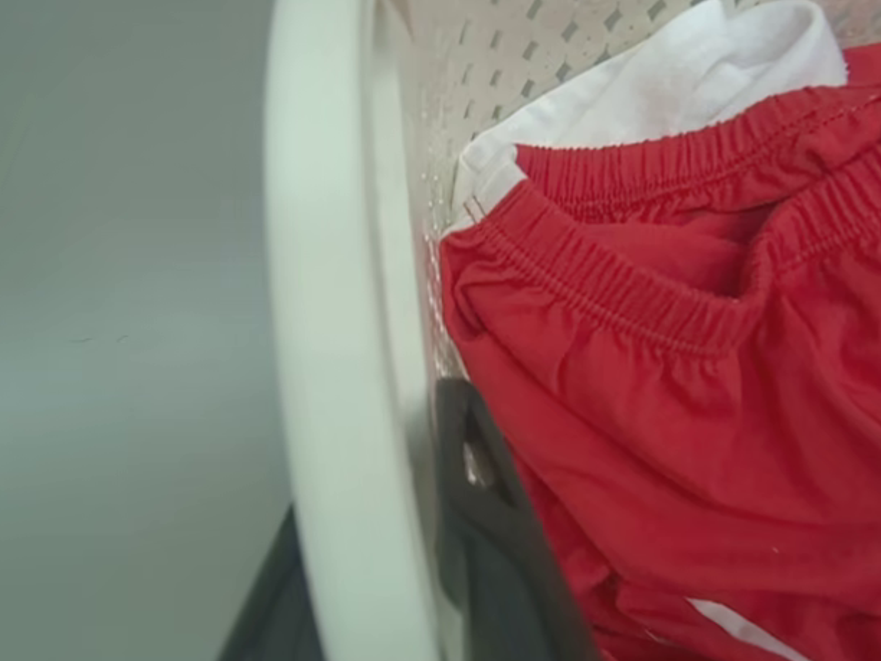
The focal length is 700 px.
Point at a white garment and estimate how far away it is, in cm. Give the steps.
Position in the image: (691, 71)
Edges: (461, 159), (826, 21)
Size in pixels = √((826 - 461)² + (159 - 21)²) = 390 px
Physical size ≈ 9.9 cm
Distance = focal length · physical size / size in pixels = 700 · 9.9 / 390 = 17.8 cm
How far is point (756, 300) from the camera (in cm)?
15.2
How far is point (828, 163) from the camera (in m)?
0.160
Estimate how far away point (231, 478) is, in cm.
29.8
